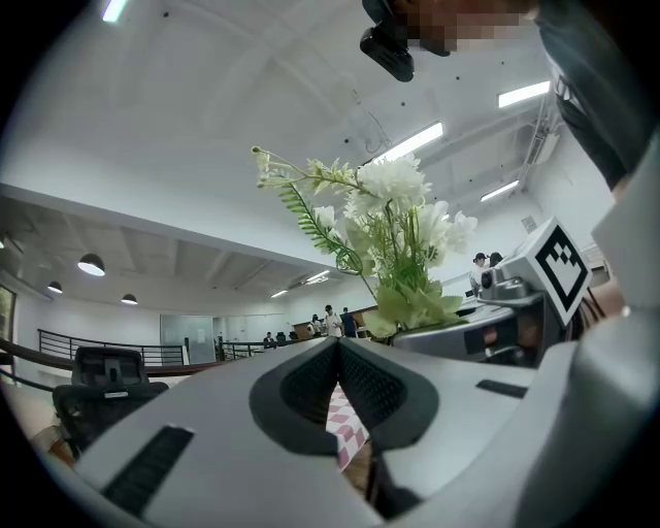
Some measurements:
Q1. What's the camera's distance to the point at (437,178) (feet)?
A1. 9.3 feet.

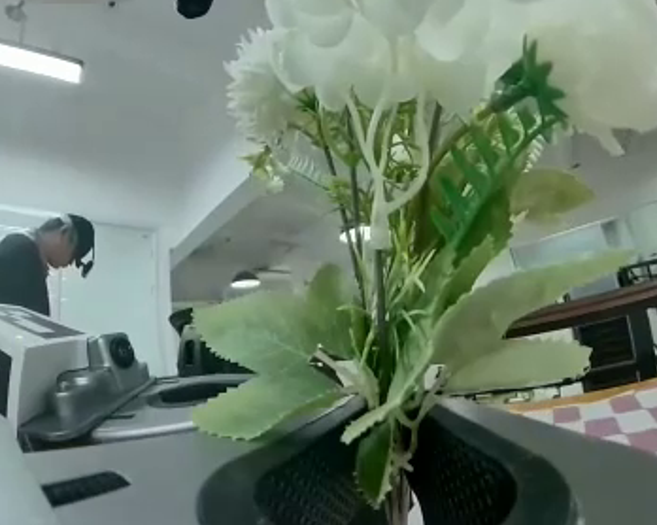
Q2. What's the camera's distance to the point at (201,218) (feet)?
A2. 8.1 feet.

